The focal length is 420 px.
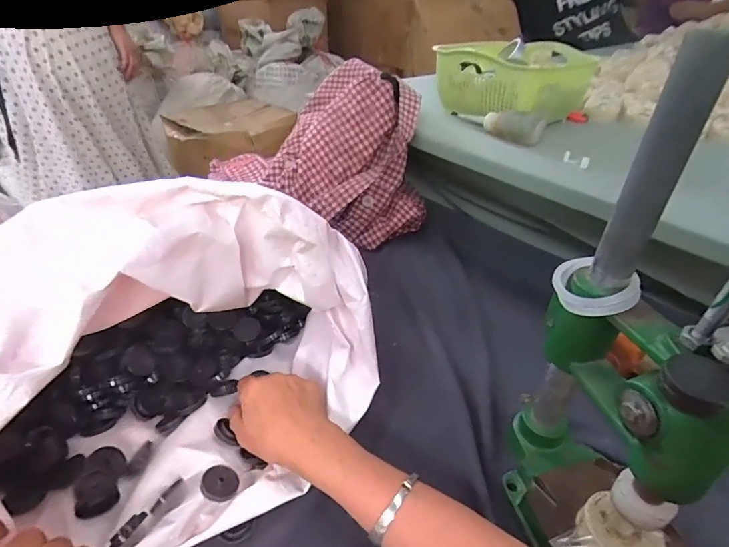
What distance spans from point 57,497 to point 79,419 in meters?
0.078

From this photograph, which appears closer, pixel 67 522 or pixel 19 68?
pixel 67 522

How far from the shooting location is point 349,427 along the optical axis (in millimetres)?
417

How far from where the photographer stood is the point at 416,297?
0.628 metres

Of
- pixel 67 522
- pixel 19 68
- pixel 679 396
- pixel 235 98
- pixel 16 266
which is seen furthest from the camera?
pixel 235 98

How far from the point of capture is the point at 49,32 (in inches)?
40.06

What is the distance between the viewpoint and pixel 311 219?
391 millimetres

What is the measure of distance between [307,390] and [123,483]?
0.184 metres

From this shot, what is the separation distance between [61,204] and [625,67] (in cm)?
111.0

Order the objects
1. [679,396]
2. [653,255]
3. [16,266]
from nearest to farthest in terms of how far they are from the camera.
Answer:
[679,396], [16,266], [653,255]

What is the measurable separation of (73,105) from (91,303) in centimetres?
111.3

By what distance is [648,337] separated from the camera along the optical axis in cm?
27.8

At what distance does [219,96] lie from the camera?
2066 mm

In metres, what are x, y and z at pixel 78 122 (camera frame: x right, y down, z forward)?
(-0.786, -0.416, 1.157)

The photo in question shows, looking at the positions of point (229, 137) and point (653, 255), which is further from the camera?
point (229, 137)

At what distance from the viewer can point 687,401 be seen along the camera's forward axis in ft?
0.725

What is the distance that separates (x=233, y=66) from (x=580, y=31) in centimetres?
166.6

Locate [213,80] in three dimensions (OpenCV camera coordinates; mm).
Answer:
(-759, -974, 2122)

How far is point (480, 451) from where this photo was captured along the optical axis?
1.407ft

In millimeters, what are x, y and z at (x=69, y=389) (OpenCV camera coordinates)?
(-313, 123, 446)

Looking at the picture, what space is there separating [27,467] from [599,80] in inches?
50.65

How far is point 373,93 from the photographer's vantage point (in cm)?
65.2

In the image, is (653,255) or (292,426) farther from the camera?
(653,255)
